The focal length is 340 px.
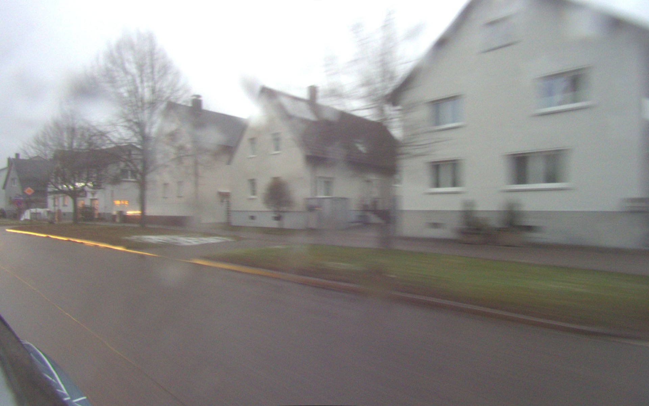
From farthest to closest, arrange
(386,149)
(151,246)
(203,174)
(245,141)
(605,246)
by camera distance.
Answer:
(203,174) → (245,141) → (151,246) → (605,246) → (386,149)

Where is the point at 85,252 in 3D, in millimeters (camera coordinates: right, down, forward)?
(-8333, 1741, 12022)

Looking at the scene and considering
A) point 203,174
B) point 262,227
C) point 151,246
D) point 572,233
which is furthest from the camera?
point 203,174

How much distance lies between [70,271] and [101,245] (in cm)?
731

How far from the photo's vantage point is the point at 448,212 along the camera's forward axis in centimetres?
1441

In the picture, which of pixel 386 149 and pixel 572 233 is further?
pixel 572 233

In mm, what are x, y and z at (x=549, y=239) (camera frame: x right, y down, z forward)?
(8156, 1285, 11940)

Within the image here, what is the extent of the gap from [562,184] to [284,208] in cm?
1447

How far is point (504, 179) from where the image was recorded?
13.0 m

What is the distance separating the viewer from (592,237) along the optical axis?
438 inches

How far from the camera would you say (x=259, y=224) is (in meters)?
23.1

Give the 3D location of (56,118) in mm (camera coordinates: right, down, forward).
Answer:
(-20970, -6421, 26919)

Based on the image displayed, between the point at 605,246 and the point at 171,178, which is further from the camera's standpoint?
the point at 171,178

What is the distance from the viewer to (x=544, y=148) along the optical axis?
1214 cm

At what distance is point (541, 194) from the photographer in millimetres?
12141

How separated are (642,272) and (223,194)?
2771 cm

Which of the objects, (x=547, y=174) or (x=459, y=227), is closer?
(x=547, y=174)

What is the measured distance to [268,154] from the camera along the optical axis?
22526mm

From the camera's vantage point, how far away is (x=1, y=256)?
10.7 meters

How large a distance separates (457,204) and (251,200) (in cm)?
1416

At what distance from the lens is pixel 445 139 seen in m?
14.5

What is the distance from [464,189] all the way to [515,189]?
1.88m

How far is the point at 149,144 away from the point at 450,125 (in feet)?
50.5
